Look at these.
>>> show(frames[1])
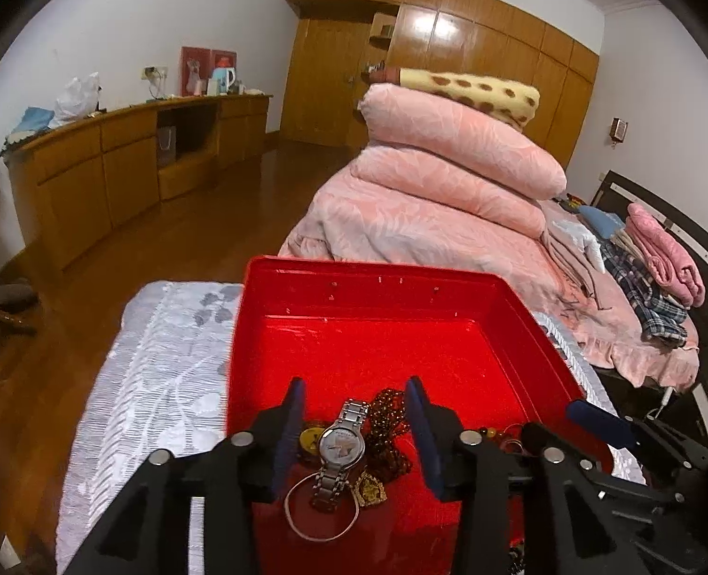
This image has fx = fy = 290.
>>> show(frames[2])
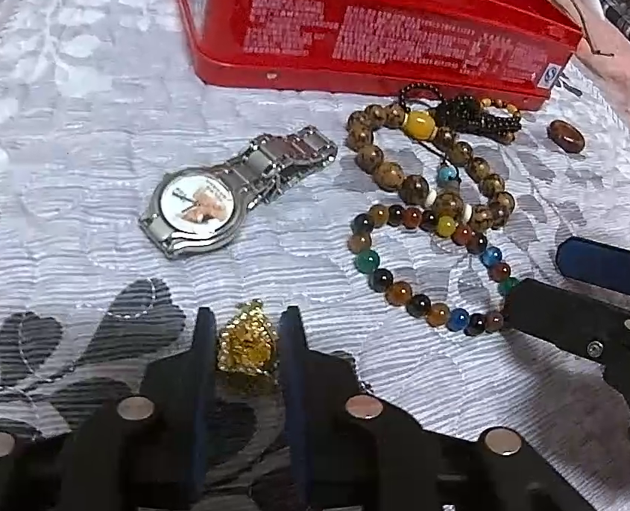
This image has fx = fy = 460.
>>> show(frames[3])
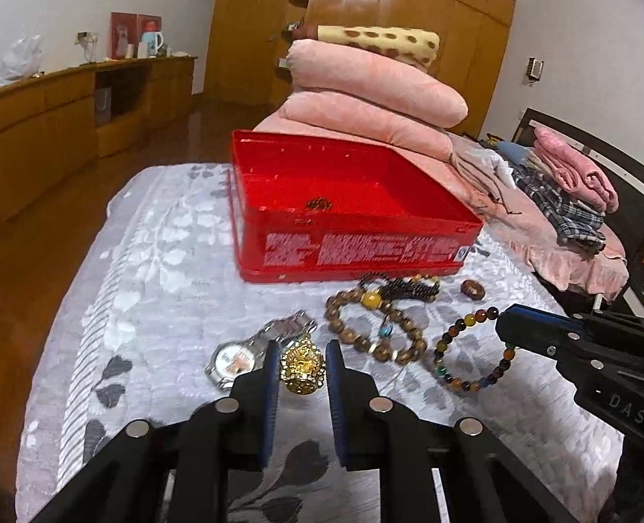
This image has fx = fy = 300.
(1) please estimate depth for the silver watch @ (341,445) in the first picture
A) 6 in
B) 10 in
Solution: A) 6 in
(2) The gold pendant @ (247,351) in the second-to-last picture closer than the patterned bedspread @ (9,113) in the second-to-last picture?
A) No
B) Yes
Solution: B) Yes
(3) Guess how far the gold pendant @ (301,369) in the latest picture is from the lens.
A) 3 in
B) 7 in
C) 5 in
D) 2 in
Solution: C) 5 in
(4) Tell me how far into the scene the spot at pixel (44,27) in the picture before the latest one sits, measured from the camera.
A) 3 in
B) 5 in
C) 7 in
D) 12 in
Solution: C) 7 in
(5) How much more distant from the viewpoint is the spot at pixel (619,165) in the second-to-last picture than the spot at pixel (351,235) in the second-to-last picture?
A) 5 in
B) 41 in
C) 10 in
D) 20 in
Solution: A) 5 in
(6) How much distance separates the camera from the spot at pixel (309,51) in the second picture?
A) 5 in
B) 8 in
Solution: B) 8 in
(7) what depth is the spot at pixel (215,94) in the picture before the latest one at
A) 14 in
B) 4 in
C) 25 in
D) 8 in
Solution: D) 8 in
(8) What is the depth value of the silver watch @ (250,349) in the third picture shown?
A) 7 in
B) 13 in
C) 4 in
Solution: A) 7 in
